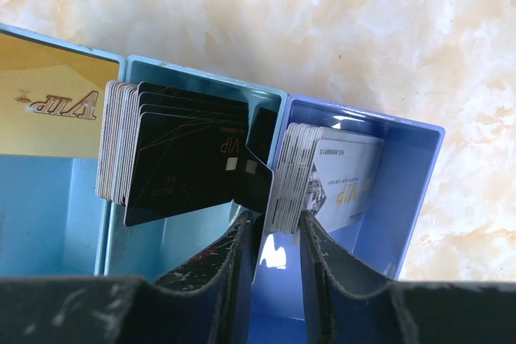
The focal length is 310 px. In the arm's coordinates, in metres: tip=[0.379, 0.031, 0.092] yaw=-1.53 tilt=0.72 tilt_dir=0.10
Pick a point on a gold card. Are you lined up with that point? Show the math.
Gold card: at (46, 107)
Where the gripper would land if it went straight down: (277, 216)
Offset right in the image ≈ -0.113 m
Offset up in the image ≈ 0.052 m
Image right, in the arm's axes = (cos(yaw), sin(yaw)) = (cos(-1.53), sin(-1.53)) = (0.041, -0.999)
Image up, in the arm's axes = (-sin(yaw), cos(yaw)) = (0.999, 0.041)
Move = offset right × image right + offset up × image up = -0.113 × (0.041, -0.999) + 0.052 × (0.999, 0.041) = (0.047, 0.115) m
Goal = tip + move = (0.379, 0.031) + (0.047, 0.115) = (0.426, 0.146) m
Length of the move = √(0.047² + 0.115²) = 0.124 m
Lined up (within 0.02 m)? 0.124 ≥ 0.02, so no
